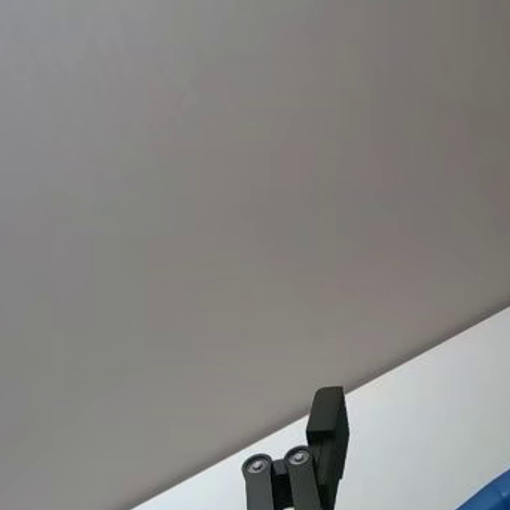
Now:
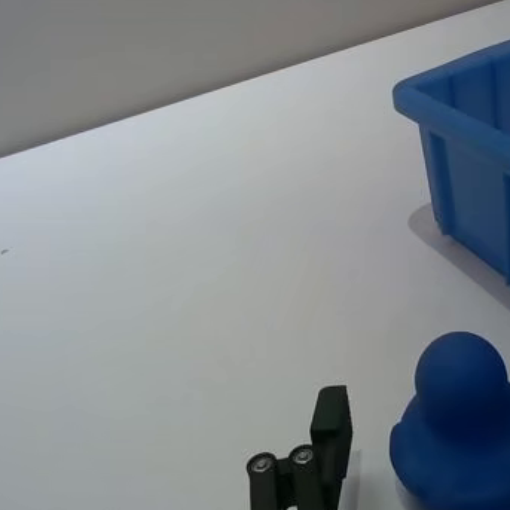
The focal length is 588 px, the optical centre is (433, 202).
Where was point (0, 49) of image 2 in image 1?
[123, 428]
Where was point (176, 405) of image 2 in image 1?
out of view
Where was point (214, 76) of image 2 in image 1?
[294, 409]
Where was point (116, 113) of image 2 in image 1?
[213, 458]
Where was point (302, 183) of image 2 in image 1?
out of view
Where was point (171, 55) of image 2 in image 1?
[257, 400]
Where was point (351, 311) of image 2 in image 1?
out of view
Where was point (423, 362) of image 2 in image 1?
out of view
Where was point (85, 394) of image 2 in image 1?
out of view
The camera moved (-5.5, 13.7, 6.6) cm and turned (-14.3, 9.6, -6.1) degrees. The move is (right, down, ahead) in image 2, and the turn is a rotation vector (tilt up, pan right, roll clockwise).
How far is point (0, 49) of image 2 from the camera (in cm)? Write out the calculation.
In image 1: (123, 428)
Lens distortion: too large to triangulate
Estimated depth ≈ 38.2 cm
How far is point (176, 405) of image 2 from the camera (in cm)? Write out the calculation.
In image 1: out of view, so can't triangulate
Estimated depth ≈ 20.3 cm
